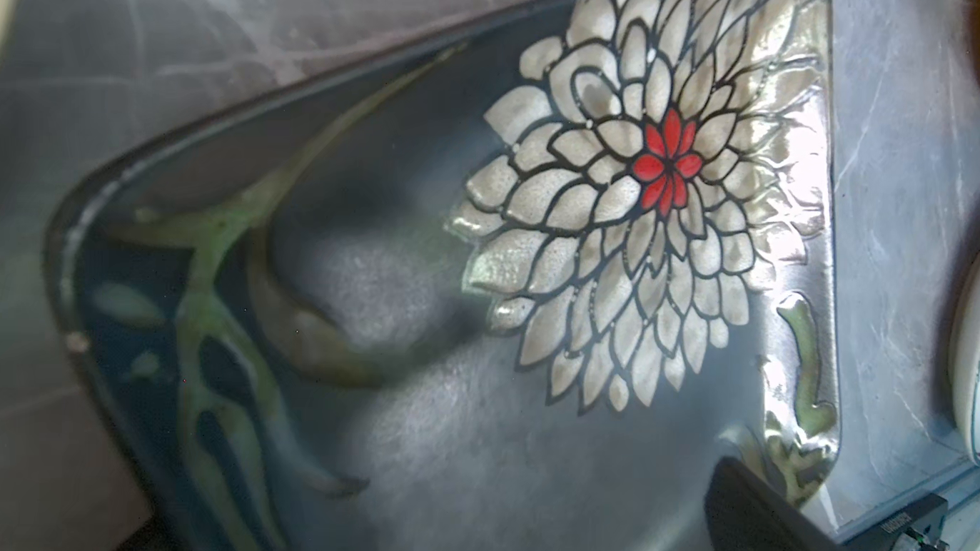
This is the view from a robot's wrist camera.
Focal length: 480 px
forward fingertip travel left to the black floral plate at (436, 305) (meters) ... 0.028
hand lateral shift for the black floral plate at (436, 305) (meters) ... left: 0.009
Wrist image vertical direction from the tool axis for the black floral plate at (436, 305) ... up
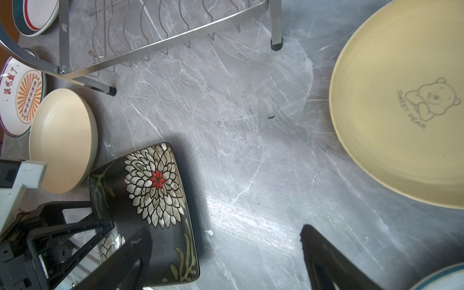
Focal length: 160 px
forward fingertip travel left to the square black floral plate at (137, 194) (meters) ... 0.148
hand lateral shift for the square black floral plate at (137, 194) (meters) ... left: 0.148
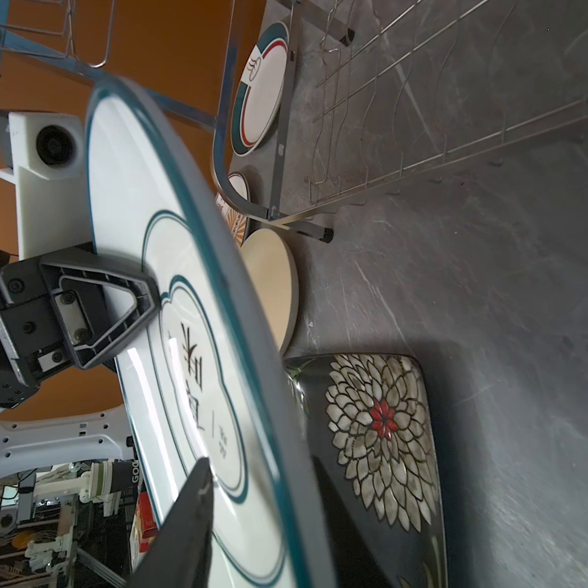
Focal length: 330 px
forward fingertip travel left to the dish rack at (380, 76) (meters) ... 0.336
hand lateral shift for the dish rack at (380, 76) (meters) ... right: 0.134
